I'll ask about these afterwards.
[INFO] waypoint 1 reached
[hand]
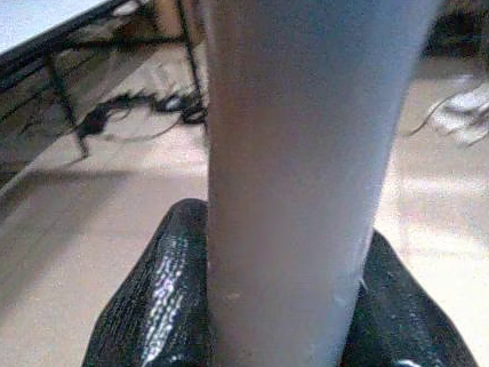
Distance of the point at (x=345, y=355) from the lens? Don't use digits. Seven centimetres
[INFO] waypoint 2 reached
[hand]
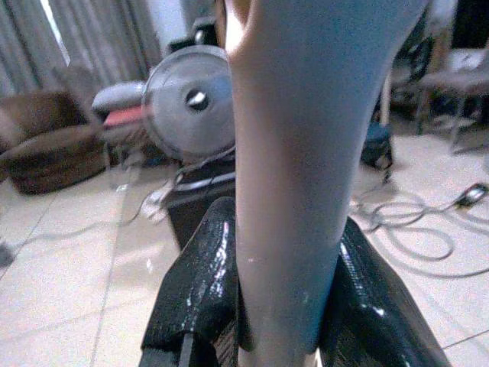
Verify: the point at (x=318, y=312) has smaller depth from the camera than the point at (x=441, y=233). Yes
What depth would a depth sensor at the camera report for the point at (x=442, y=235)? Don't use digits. One hundred twelve centimetres
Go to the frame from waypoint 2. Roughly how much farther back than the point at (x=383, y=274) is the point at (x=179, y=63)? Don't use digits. One hundred six centimetres
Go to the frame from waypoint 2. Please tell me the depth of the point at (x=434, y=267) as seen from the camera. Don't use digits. One hundred one centimetres
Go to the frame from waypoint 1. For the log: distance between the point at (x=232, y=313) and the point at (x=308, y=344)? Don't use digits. One centimetre
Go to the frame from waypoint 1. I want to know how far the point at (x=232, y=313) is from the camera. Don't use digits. Six centimetres
